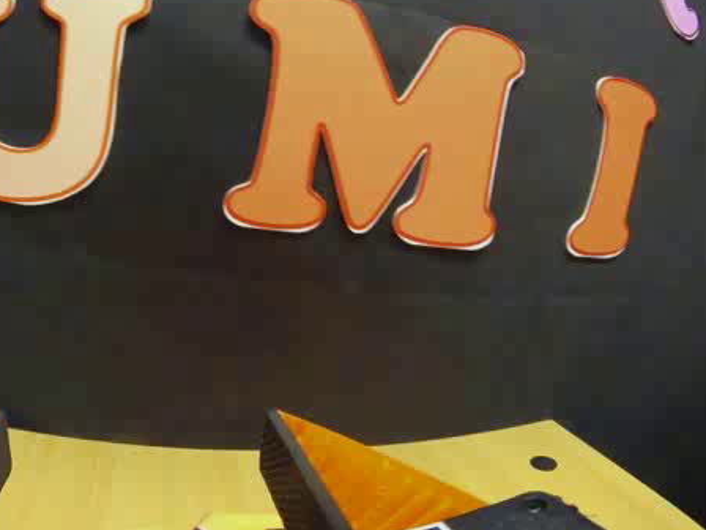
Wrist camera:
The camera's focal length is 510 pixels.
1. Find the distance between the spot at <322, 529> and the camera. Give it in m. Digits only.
0.103
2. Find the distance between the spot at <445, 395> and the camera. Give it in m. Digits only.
0.742
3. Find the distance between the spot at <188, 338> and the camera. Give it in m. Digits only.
0.614
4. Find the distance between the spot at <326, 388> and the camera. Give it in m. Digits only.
0.701
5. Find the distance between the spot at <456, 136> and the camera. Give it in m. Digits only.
0.611
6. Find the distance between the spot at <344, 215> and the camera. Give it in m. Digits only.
0.615
